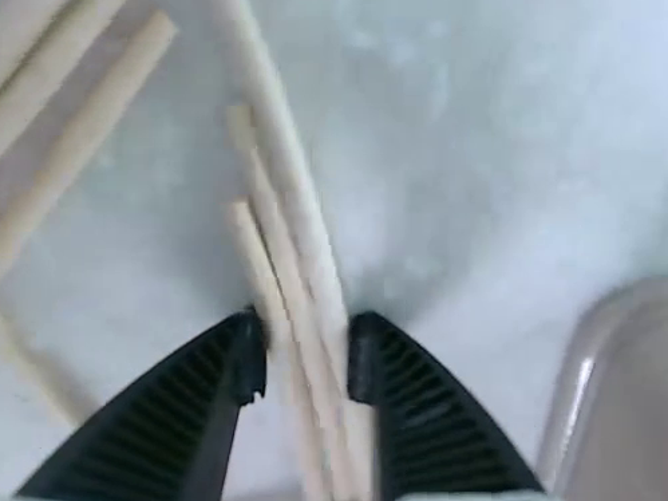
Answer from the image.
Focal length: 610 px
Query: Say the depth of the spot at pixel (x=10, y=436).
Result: roughly 14.9 cm
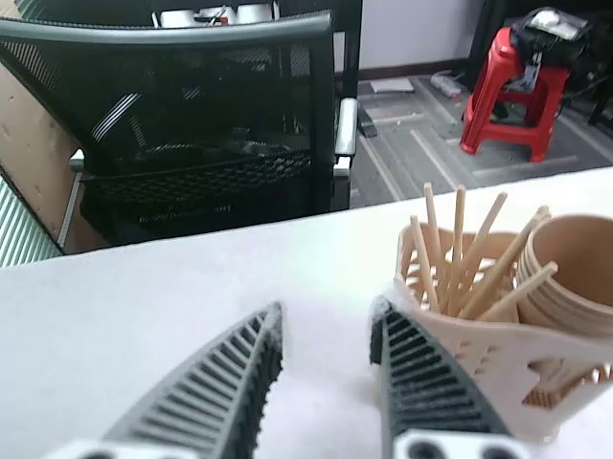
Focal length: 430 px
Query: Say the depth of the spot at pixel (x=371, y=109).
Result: roughly 184.1 cm
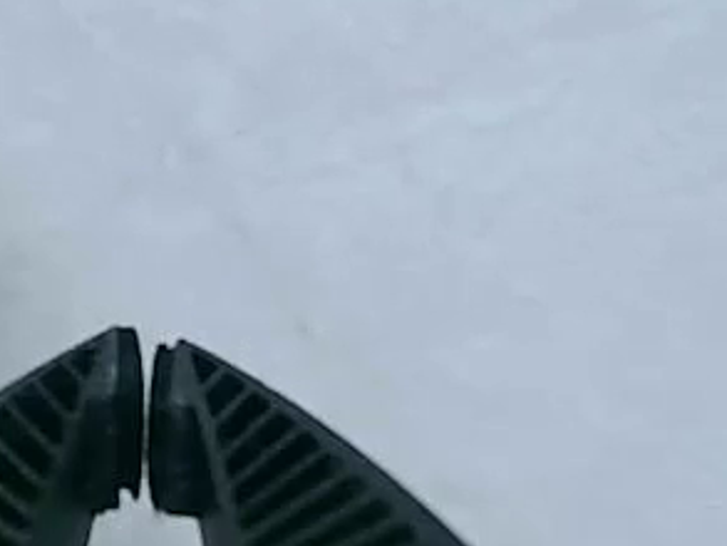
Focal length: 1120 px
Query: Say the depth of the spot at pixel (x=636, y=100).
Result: roughly 18.4 cm
